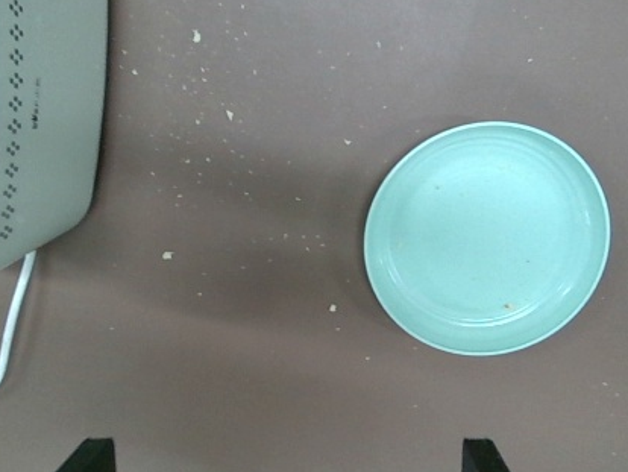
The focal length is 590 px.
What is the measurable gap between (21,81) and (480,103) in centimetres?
32.7

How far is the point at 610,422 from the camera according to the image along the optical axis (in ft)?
1.765

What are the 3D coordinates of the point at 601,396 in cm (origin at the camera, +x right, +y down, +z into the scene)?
(26.4, 14.8, 53.1)

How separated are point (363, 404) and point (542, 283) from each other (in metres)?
0.195

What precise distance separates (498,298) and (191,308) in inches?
10.62

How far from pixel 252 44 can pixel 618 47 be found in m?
0.286

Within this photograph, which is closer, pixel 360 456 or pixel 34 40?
pixel 34 40

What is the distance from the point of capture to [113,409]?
562mm

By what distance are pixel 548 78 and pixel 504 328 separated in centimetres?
21.3

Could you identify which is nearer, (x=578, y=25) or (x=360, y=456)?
(x=578, y=25)

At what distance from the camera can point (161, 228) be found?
50.9 centimetres

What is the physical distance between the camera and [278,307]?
0.524m

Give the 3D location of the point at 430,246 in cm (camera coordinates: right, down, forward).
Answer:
(9.8, 0.9, 49.5)

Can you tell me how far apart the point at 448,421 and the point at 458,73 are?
314 mm

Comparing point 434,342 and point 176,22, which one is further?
point 434,342

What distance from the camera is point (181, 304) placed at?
528 millimetres

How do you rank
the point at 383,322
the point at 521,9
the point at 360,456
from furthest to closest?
the point at 360,456, the point at 383,322, the point at 521,9

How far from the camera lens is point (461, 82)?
46.2 cm

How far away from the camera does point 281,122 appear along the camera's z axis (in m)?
0.479

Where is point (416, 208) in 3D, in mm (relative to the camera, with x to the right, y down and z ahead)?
(85, -23, 486)

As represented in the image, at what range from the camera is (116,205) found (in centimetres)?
50.5

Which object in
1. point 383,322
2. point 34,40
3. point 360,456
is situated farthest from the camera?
point 360,456

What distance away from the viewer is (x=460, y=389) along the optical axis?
0.537 metres
